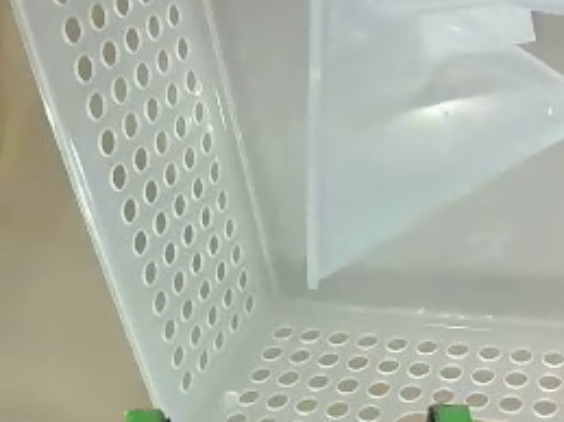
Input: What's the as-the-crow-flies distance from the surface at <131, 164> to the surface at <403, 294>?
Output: 0.120 meters
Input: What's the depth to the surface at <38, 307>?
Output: Roughly 0.396 meters.
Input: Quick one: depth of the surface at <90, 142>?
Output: Close to 0.228 meters.
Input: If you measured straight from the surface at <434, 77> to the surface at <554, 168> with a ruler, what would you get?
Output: Just about 0.050 meters.
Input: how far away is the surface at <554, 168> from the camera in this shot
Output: 0.251 meters from the camera.
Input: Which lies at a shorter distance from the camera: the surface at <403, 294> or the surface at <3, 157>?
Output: That would be the surface at <403, 294>.
